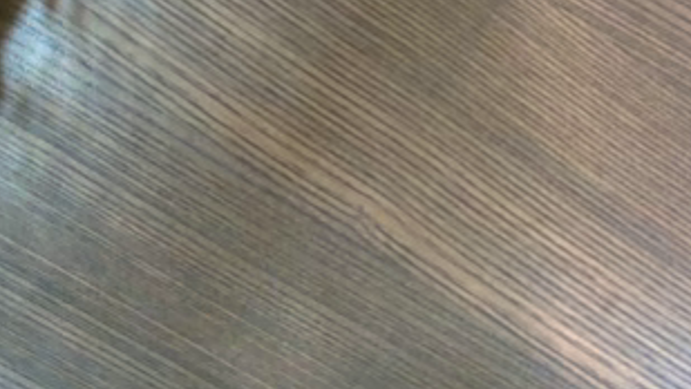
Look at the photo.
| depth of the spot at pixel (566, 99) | 25 cm |
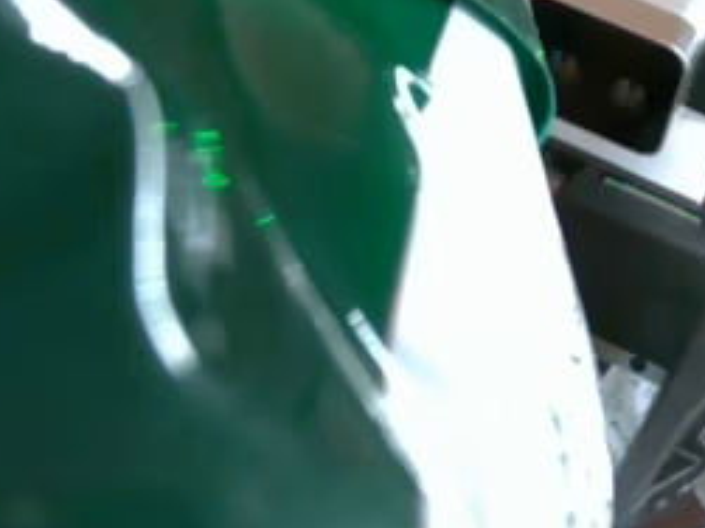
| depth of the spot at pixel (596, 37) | 20 cm |
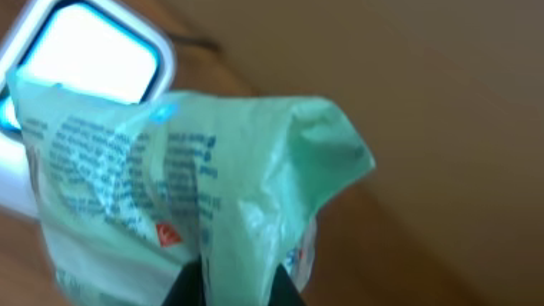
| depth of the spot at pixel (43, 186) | 11 cm |
